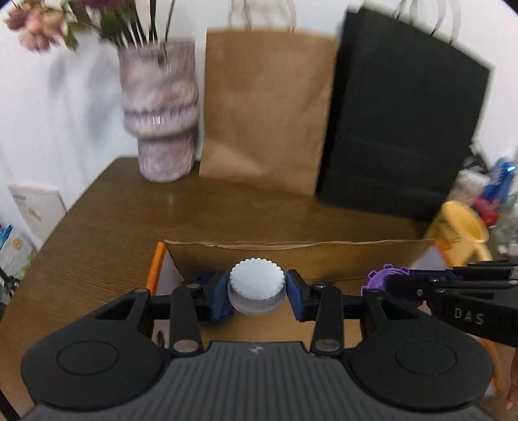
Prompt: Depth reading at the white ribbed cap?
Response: 130 millimetres

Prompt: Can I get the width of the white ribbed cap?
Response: 31 millimetres

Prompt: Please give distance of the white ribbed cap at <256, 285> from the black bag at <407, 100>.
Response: 325 millimetres

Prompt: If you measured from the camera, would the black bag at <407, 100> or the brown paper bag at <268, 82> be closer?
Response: The black bag

